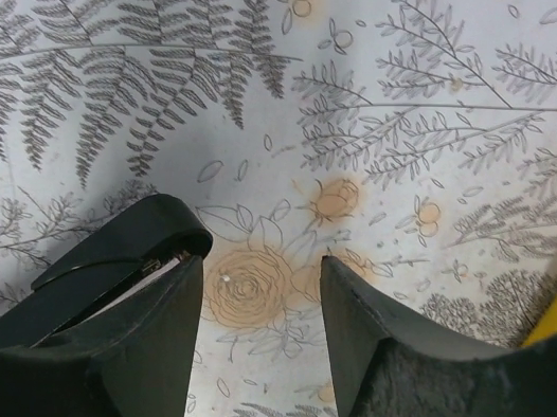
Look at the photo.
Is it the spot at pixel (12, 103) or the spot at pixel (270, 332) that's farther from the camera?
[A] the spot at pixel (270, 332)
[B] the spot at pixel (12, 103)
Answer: A
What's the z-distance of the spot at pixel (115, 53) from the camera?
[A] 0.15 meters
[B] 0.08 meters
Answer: A
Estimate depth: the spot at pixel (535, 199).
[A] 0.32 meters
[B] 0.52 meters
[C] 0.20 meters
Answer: C
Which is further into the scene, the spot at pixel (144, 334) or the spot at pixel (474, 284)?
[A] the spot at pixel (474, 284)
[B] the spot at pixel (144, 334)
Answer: A
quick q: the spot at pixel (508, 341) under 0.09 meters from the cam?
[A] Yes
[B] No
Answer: B
